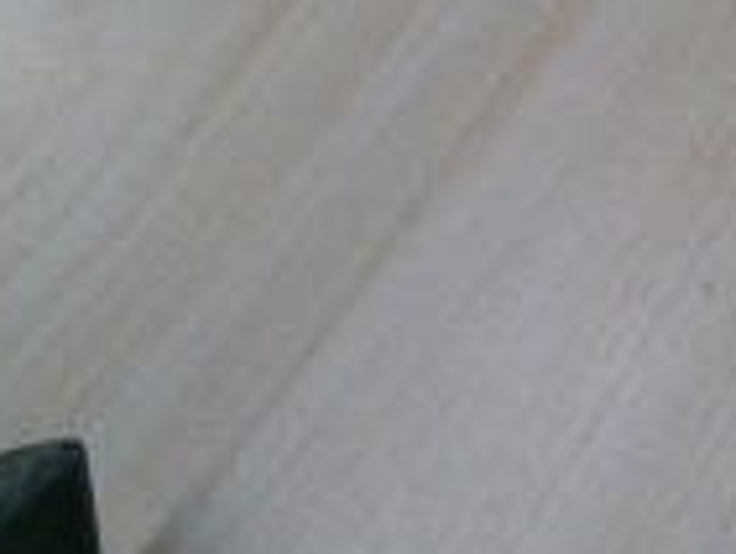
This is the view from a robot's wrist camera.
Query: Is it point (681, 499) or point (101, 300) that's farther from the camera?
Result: point (101, 300)
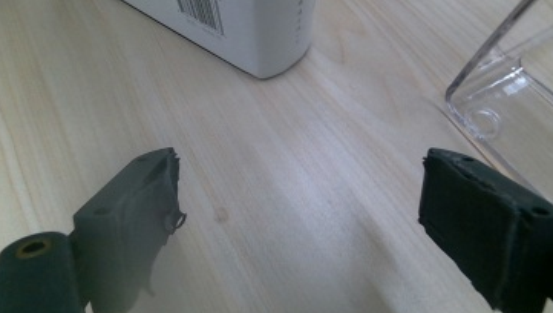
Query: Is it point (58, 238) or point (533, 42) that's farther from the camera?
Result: point (533, 42)
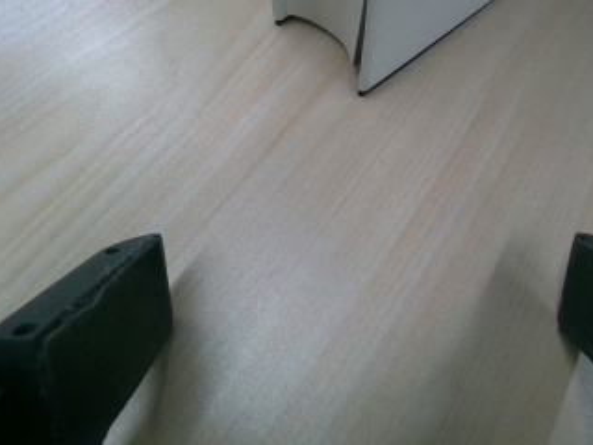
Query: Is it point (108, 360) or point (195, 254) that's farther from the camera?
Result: point (195, 254)
